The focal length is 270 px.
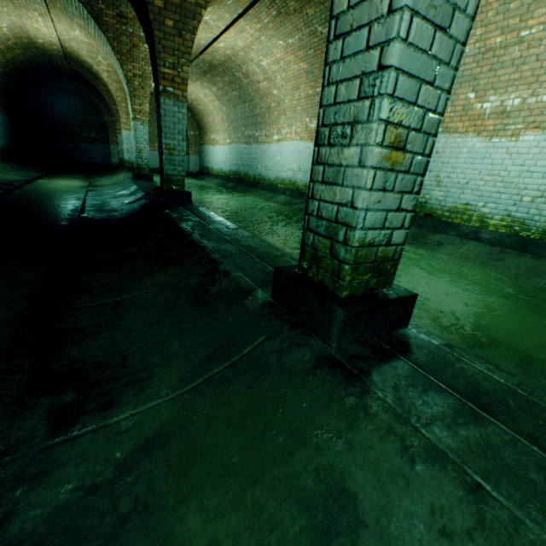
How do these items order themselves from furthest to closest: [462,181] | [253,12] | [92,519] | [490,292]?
[253,12] > [462,181] > [490,292] > [92,519]

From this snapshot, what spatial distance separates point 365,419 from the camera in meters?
1.04

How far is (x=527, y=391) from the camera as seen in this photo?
1258 millimetres

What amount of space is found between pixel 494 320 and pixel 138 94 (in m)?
10.6

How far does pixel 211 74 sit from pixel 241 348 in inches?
535

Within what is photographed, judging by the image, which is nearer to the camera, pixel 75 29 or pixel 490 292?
pixel 490 292

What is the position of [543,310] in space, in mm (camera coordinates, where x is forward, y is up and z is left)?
(3393, -461, -3366)

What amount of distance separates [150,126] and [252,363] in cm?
2038

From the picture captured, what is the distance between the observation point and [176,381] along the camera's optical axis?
1.45 m

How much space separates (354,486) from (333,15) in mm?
1963

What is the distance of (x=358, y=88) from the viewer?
1.22 metres

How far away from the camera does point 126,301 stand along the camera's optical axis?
2236mm

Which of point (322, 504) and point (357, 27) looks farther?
point (357, 27)

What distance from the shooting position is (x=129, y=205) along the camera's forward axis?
5855 millimetres

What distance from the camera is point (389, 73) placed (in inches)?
42.9

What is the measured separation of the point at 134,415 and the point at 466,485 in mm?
1314

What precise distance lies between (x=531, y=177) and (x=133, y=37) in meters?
9.92

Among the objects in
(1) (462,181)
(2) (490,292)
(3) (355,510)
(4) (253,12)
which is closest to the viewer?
(3) (355,510)

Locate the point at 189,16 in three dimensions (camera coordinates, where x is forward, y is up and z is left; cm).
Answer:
(446, 419, 136)

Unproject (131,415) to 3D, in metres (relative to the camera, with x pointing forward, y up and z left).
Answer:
(1.28, -0.67, 0.66)

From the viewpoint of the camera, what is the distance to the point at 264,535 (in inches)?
33.8

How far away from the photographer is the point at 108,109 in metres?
15.8

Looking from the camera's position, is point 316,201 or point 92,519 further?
point 316,201
